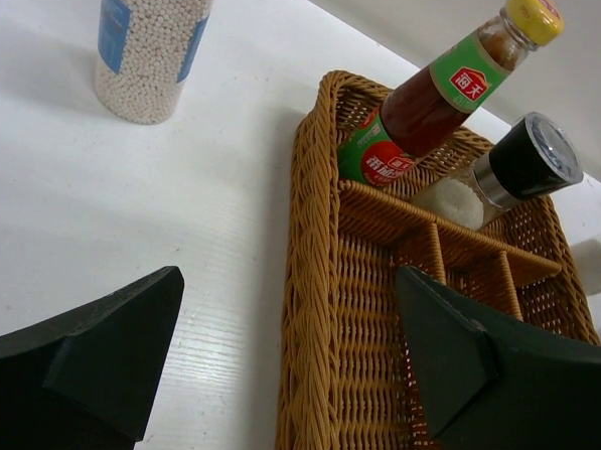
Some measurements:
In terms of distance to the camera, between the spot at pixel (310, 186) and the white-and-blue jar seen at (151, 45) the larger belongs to the spot at pixel (310, 186).
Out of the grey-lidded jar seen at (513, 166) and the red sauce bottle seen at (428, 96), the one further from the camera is the grey-lidded jar.
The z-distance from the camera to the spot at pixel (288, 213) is 12.5 inches.
